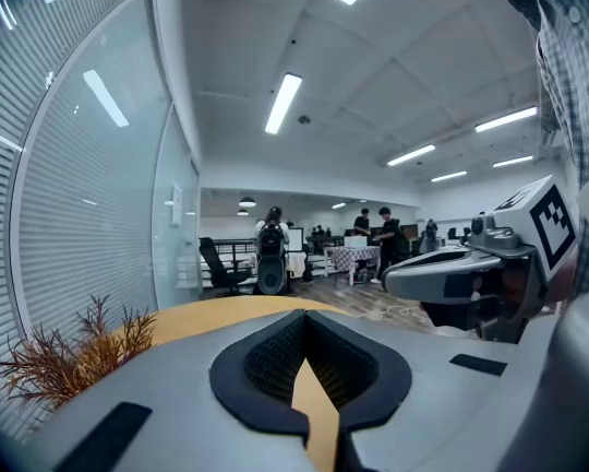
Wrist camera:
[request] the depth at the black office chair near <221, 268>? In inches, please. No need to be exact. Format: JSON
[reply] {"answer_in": 96}
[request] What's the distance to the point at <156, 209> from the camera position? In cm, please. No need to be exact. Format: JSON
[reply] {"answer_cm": 116}
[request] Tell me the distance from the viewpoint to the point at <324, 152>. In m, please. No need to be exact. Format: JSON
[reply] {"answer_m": 4.07}
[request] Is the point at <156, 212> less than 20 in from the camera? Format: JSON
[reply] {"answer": false}
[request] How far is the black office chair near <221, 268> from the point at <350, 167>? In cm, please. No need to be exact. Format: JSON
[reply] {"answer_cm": 420}
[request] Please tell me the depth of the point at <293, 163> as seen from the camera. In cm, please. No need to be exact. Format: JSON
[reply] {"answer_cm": 379}
